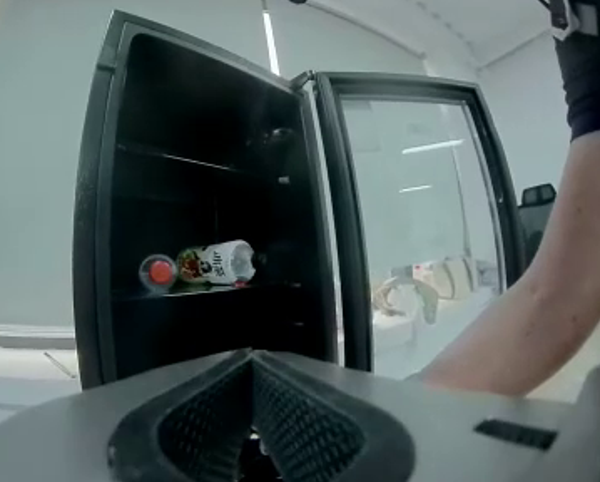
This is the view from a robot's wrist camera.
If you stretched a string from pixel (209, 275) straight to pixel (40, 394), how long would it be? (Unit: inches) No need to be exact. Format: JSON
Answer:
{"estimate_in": 28}
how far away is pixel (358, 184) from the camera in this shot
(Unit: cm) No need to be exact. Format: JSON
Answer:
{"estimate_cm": 44}
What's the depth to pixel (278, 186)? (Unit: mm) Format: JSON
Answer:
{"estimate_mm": 495}
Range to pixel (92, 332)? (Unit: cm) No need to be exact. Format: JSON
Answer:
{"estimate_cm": 17}
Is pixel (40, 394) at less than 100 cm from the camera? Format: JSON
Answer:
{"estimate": true}
